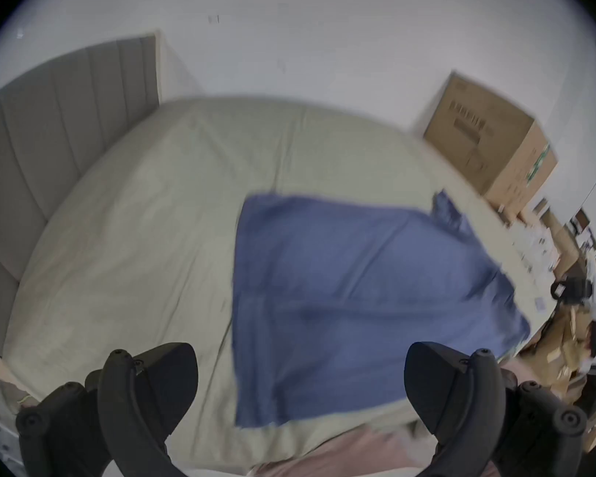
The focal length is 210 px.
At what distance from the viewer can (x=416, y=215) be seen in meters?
0.447

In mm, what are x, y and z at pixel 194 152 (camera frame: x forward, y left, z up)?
(446, 253, 213)

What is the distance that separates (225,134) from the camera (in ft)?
1.732

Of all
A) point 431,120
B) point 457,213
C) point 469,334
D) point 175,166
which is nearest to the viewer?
point 469,334

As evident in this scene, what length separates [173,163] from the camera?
408 millimetres

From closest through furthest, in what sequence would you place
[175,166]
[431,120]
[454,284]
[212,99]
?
[454,284] < [175,166] < [212,99] < [431,120]

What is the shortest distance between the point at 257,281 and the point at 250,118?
1.988 feet

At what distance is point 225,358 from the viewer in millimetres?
203

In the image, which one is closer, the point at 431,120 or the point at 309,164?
the point at 309,164

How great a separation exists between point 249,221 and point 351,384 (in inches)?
11.11

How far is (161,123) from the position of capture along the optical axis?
56.1cm

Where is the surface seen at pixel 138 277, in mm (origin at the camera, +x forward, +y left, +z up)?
(237, 226, -52)

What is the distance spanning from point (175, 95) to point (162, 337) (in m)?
1.113

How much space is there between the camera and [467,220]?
20.10 inches

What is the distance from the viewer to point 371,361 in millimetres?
228

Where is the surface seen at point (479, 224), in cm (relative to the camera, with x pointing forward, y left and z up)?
(54.2, -62.4, 5.7)

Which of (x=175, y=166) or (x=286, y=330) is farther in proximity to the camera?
(x=175, y=166)

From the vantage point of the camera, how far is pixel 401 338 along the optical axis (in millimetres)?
254

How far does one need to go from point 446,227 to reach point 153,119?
40.71 inches

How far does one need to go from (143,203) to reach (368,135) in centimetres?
79.0

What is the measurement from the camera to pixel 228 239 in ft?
1.007

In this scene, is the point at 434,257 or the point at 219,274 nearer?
the point at 219,274

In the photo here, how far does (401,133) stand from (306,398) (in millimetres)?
1204
